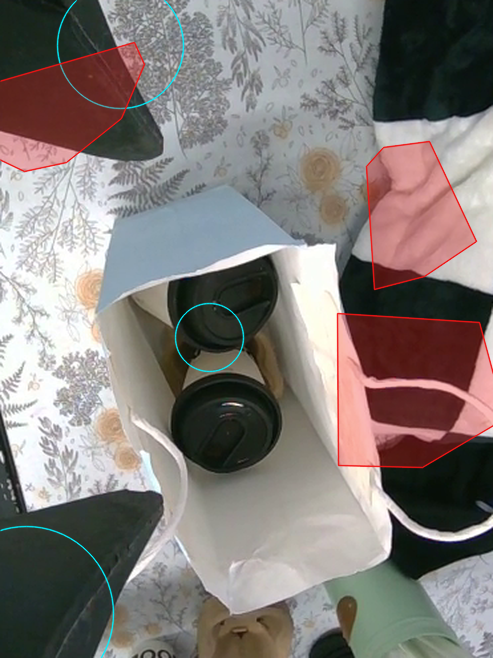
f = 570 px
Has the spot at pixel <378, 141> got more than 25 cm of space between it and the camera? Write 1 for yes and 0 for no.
1

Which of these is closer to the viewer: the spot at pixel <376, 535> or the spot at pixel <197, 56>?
The spot at pixel <376, 535>.

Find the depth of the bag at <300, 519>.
41.0 cm.

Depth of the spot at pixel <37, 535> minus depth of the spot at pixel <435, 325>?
-36.8 cm.

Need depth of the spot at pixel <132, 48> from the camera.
47.7 cm.

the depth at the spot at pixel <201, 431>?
44.9 cm.

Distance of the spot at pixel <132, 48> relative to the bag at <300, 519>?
40.1 cm.

